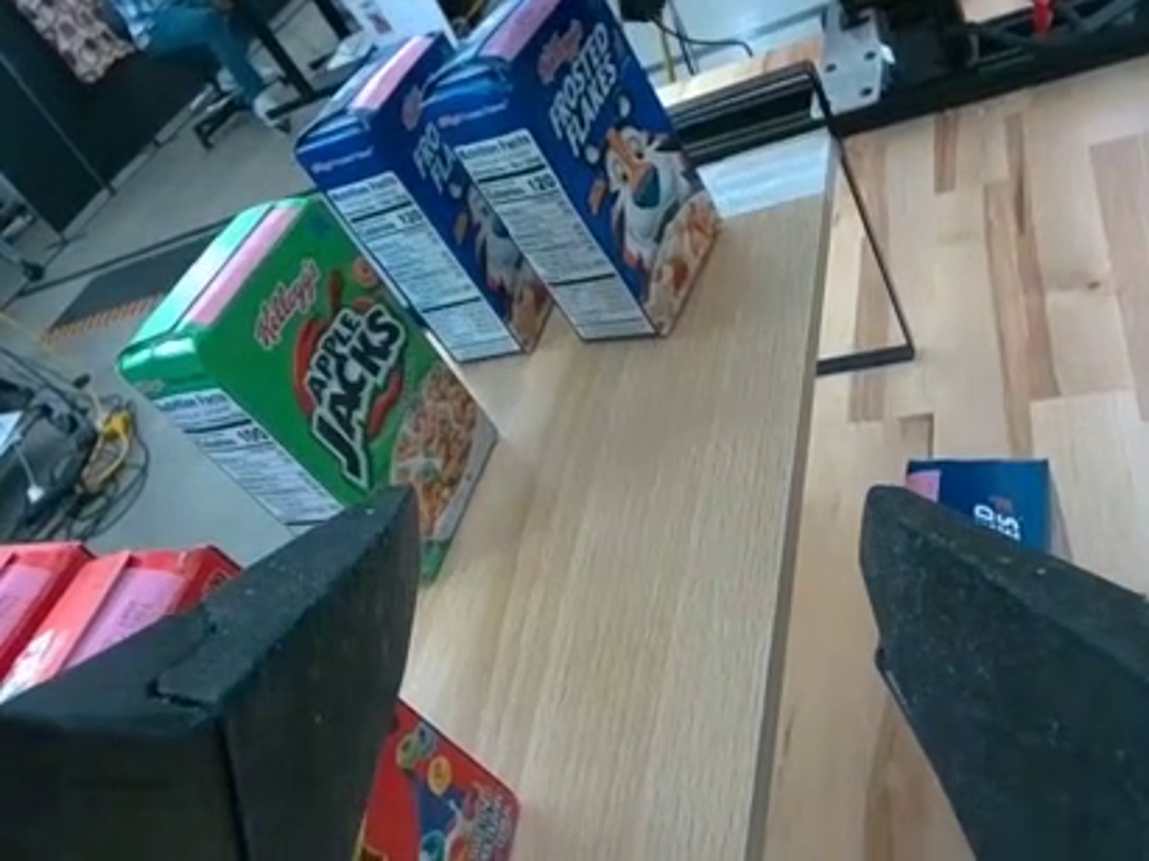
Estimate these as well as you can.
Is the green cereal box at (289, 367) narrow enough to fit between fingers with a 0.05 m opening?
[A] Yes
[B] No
[B]
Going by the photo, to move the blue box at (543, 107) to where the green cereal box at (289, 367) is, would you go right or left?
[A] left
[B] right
[A]
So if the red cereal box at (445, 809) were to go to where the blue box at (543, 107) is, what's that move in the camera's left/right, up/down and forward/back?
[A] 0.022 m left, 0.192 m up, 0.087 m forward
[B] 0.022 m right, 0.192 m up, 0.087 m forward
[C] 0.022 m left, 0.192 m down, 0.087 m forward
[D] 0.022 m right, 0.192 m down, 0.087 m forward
[B]
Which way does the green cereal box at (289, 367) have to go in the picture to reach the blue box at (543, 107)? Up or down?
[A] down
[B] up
[B]
